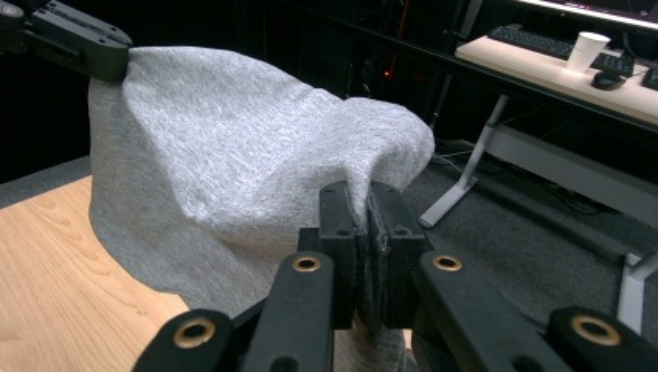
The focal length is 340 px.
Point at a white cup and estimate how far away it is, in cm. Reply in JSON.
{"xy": [587, 48], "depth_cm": 92.5}
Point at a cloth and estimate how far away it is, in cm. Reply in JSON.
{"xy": [233, 155], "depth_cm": 18.2}
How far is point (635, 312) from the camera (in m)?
1.183
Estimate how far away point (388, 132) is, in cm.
15.3
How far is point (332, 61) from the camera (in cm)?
145.6
